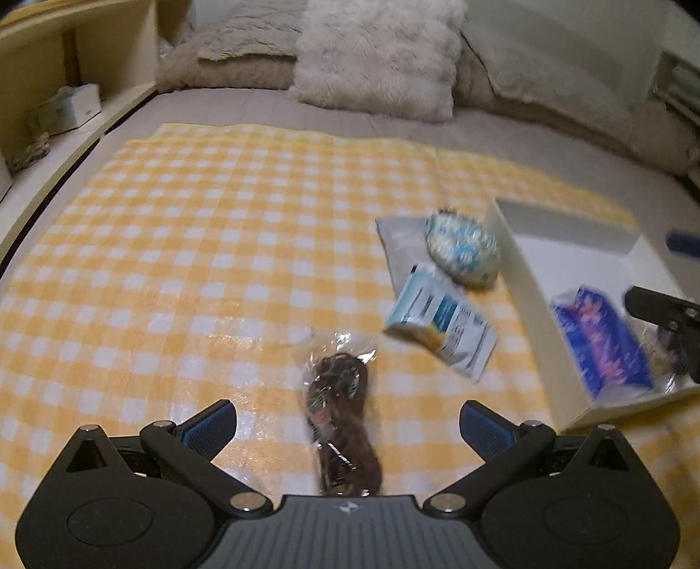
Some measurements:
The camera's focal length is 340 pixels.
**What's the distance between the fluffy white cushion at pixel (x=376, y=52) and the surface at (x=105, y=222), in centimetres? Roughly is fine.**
around 59cm

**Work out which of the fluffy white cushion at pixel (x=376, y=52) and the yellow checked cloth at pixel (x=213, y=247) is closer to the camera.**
the yellow checked cloth

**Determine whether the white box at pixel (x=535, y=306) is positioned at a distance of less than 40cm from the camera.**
yes

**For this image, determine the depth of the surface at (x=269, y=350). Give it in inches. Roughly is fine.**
around 10in

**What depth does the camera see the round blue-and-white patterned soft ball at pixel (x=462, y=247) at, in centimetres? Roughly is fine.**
around 32cm

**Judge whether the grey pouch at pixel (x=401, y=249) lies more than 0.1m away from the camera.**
yes

